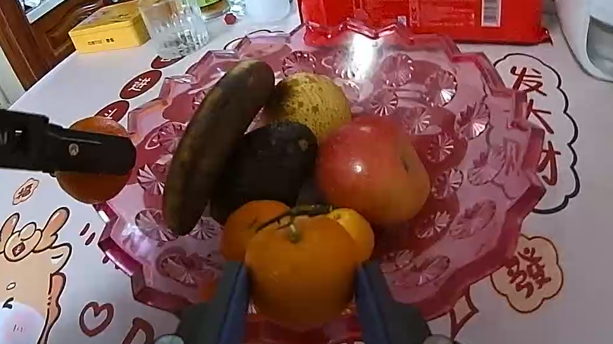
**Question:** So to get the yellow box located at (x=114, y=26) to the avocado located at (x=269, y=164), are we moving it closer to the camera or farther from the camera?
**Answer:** Closer.

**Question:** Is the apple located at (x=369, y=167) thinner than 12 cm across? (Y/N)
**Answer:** Y.

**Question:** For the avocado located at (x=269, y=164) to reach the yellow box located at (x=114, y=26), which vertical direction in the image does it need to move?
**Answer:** Up.

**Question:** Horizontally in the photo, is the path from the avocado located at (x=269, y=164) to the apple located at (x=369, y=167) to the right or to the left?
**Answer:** Right.

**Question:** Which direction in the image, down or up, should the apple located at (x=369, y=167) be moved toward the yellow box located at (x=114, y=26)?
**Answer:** Up.

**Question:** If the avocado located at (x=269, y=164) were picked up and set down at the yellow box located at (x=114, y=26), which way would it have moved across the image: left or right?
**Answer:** Left.

